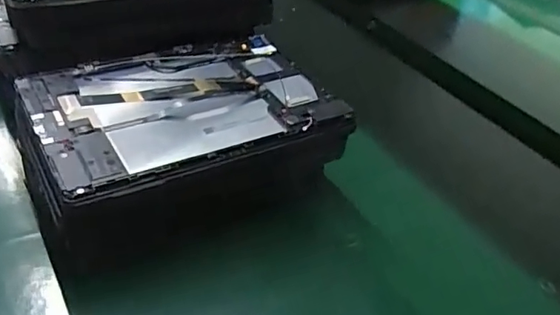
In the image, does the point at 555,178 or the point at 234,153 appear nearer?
the point at 234,153

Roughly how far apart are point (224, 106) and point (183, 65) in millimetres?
66

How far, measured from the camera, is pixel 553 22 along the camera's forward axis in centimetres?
112.8

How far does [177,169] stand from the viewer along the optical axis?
357mm

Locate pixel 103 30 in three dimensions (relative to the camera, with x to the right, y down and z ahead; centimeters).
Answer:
(-15.9, -11.3, 45.4)

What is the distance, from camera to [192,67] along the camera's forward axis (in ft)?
1.529

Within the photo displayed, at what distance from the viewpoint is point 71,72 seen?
430 millimetres

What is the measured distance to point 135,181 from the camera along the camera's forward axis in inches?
13.41

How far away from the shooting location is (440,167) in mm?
813

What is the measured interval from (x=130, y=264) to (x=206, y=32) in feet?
0.733

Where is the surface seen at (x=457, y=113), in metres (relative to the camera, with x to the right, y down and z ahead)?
(0.241, -0.063, 0.767)

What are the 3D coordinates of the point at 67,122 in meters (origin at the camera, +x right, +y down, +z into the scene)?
(-0.159, -0.026, 0.377)

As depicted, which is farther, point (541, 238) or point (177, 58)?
point (541, 238)

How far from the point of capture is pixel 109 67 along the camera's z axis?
0.446 m

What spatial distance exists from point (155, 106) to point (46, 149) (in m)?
0.096

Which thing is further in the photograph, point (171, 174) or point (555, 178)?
point (555, 178)

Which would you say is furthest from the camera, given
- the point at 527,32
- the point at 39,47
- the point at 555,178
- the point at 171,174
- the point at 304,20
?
the point at 527,32

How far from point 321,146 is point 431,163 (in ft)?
1.362

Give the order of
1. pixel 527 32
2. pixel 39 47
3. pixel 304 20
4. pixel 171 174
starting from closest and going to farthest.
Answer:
pixel 171 174
pixel 39 47
pixel 304 20
pixel 527 32

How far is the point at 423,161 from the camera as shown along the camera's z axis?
2.664ft

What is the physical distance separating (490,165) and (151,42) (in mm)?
542

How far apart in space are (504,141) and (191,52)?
49.5cm

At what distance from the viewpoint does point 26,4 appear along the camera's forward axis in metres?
0.431
